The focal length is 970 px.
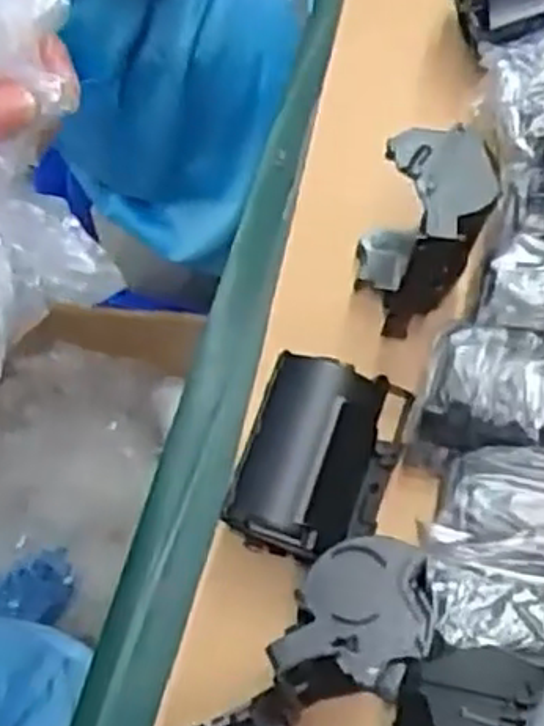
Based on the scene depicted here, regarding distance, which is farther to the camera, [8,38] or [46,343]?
[46,343]

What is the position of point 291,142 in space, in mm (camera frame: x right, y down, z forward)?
(9, -99, 428)

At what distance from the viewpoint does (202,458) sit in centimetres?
37.0

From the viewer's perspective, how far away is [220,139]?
2.329ft

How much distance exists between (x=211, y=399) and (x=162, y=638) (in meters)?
0.09

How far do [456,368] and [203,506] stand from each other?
10.7 cm

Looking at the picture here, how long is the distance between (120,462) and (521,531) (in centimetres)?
75.2

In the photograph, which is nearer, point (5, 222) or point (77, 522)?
point (5, 222)

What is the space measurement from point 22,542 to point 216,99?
0.53 meters

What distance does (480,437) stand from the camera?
1.063 ft

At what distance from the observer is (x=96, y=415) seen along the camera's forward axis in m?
1.02

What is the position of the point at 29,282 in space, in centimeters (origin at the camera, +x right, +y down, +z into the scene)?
(-7.5, -2.5, 29.6)

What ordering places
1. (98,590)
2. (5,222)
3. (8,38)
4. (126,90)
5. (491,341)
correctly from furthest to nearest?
(98,590) > (126,90) > (491,341) > (5,222) > (8,38)

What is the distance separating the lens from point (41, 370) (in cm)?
99.8

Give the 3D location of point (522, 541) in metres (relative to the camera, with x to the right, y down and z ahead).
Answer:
(0.078, 0.055, 0.302)

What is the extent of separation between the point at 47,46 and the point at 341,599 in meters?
0.18

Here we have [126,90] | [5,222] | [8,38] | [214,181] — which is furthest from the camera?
[214,181]

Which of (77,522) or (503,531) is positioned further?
(77,522)

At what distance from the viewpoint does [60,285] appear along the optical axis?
0.29m

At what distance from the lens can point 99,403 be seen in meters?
1.02

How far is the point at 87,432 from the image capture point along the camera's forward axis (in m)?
1.02

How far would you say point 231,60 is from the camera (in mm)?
654

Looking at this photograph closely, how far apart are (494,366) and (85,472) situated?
29.48 inches
